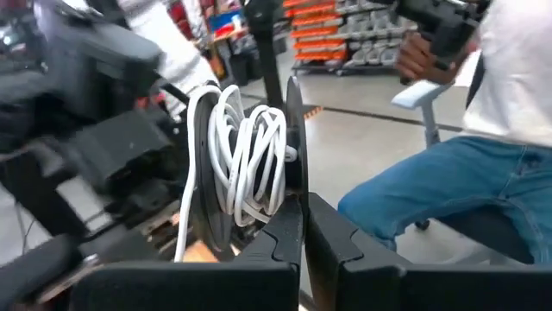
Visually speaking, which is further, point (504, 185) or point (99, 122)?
point (504, 185)

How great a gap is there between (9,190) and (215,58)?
4.067 m

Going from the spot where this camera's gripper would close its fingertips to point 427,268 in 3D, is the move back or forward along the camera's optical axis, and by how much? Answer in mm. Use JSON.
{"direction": "back", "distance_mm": 75}

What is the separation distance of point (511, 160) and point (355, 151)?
1434 mm

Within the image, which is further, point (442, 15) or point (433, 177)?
point (433, 177)

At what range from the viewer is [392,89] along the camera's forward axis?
2.754 meters

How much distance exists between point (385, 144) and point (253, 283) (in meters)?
2.114

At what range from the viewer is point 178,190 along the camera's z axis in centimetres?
23.0

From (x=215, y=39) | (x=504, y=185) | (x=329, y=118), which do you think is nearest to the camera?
(x=504, y=185)

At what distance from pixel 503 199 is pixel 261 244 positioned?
729 mm

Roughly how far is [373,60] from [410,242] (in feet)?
7.777

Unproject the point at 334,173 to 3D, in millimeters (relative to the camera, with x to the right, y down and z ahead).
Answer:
(375, 100, 1878)

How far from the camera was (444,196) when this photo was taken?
640 millimetres

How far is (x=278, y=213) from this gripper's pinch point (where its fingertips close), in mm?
29

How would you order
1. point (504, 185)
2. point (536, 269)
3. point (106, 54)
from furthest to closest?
point (504, 185) > point (106, 54) > point (536, 269)

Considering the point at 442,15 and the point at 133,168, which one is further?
the point at 442,15

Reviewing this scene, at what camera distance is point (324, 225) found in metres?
0.075

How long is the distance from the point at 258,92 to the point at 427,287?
3.898 metres

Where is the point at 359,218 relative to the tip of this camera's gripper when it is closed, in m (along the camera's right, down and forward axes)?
(0.190, 0.131, 0.582)

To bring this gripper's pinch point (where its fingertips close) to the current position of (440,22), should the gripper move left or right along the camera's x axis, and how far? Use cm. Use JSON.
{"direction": "right", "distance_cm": 22.9}

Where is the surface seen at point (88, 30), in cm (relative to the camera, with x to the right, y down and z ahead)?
(-13.6, -9.1, 19.8)

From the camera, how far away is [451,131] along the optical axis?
75.38 inches

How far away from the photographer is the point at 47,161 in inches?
30.59

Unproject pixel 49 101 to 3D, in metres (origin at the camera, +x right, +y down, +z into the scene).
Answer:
(-0.176, -0.044, 0.212)

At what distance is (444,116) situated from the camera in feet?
6.854

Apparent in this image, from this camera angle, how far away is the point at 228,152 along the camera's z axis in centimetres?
11.9

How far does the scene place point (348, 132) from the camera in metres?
2.288
